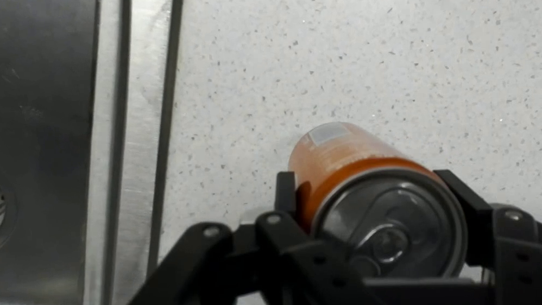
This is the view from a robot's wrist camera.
### Measure how far the surface at x=493, y=253 and the can located at x=342, y=150 are from each other. In centimetres, please. Number only.
6.8

### From the viewpoint of this shot, is the surface at x=284, y=292 under 5 cm away?
no

### What's the distance to the surface at x=177, y=0 from the camera position? In centimetres, please. Number only.
25.1

### Depth reading at the can located at x=342, y=150? In centimetres, please. Number only.
15.3

### Could you estimate how far the surface at x=331, y=158 is from the camera? In centimetres, please. Number only.
15.1

### I want the one farther from the camera, the surface at x=285, y=94 or the surface at x=22, y=209.
surface at x=22, y=209

